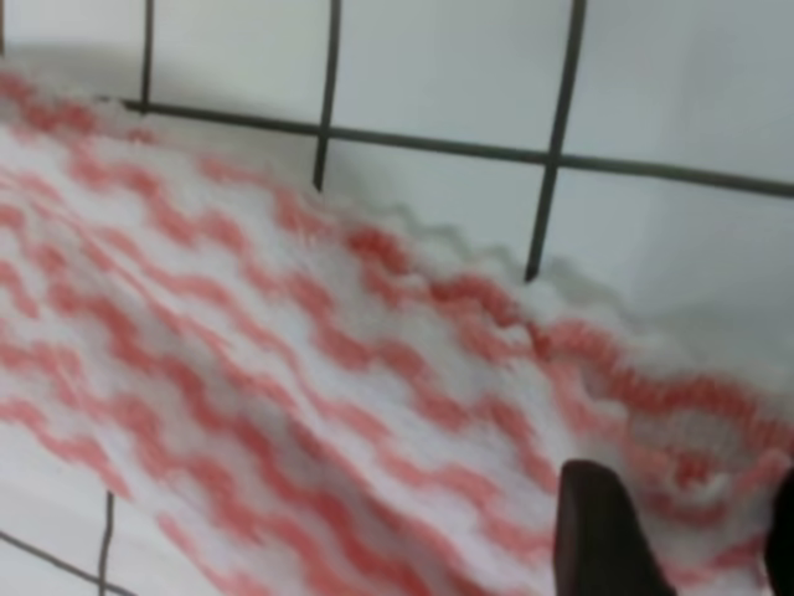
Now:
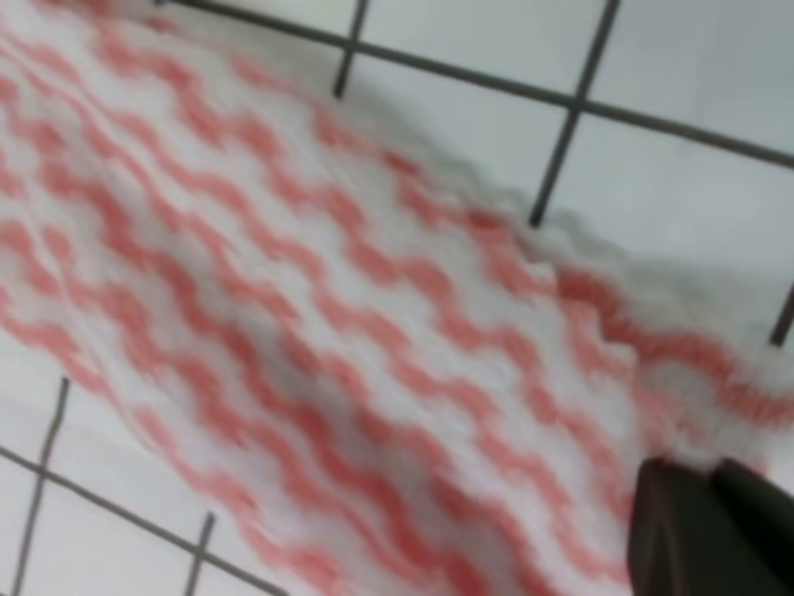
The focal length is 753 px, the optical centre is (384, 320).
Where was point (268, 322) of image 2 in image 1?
[270, 414]
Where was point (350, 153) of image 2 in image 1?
[325, 239]
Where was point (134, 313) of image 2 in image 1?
[146, 419]
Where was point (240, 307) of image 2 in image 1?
[242, 402]
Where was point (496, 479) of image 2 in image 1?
[512, 558]
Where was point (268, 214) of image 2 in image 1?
[255, 309]
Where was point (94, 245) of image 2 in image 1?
[104, 357]
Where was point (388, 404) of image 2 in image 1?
[394, 487]
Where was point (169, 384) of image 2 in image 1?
[184, 486]
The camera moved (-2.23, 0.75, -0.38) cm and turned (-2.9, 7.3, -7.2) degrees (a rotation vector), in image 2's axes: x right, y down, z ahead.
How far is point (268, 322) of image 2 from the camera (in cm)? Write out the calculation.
In image 1: (270, 414)
Lens distortion: small
Without the rotation = (270, 414) rotated by (2.9, -7.3, 7.2) degrees = (161, 356)
Shift in x = 161 - 268 = -107 px
Pixels from centre = 161 - 384 = -223 px
Depth = (focal length × move right - pixels from centre × move ahead) / shift = (753 × (-2.23) - (-223) × (-0.38)) / (-107) = (-1679.19 - 84.74) / (-107) = -1763.93 / (-107) = 16.5 cm
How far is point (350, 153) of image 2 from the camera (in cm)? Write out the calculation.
In image 1: (325, 239)
Lens distortion: small
Without the rotation = (325, 239) rotated by (2.9, -7.3, 7.2) degrees = (240, 185)
Shift in x = 240 - 350 = -110 px
Pixels from centre = 240 - 384 = -144 px
Depth = (focal length × move right - pixels from centre × move ahead) / shift = (753 × (-2.23) - (-144) × (-0.38)) / (-110) = (-1679.19 - 54.72) / (-110) = -1733.91 / (-110) = 15.8 cm
